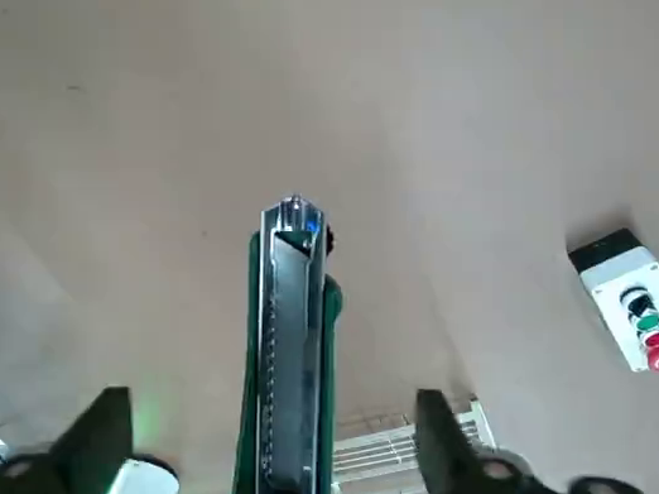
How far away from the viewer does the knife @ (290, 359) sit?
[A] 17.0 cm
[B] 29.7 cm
[A] 17.0 cm
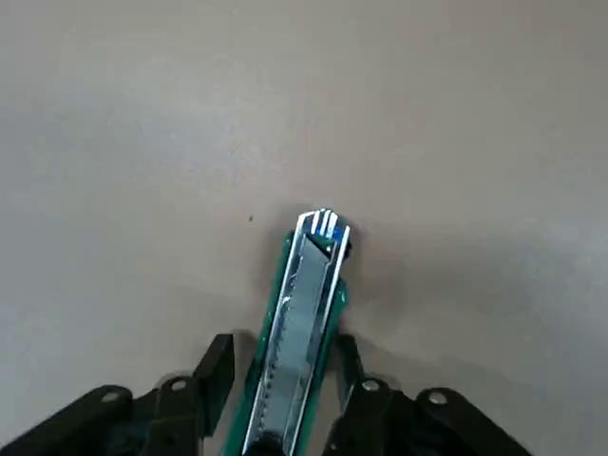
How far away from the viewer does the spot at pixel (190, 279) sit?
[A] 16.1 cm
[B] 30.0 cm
[A] 16.1 cm
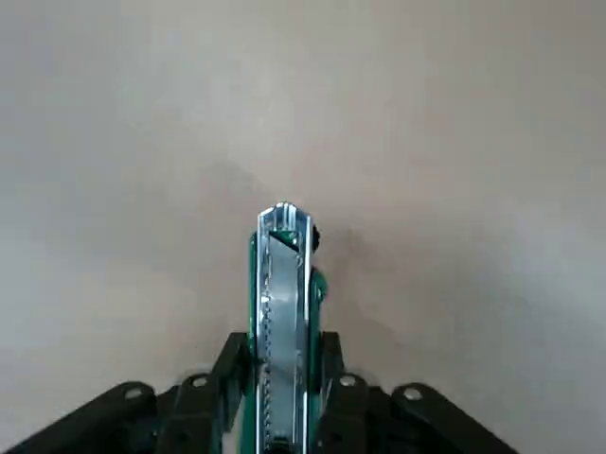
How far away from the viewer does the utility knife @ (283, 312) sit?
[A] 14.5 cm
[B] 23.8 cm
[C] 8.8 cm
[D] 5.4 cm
[A] 14.5 cm
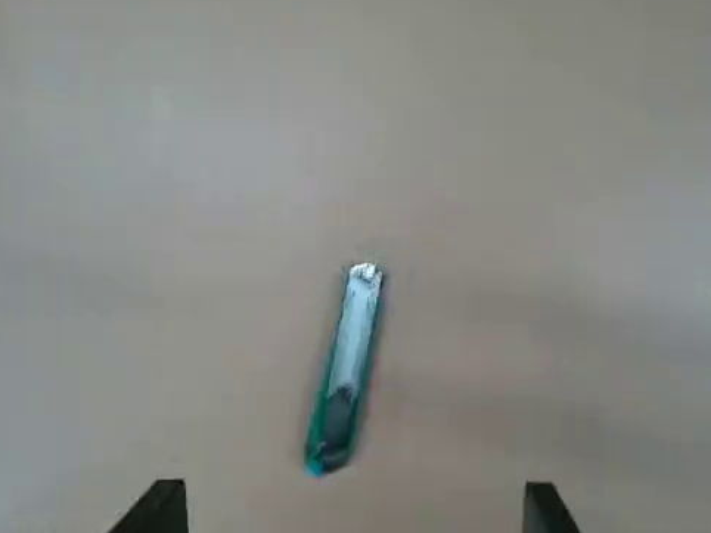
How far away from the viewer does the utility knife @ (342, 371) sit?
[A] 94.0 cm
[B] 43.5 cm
[B] 43.5 cm
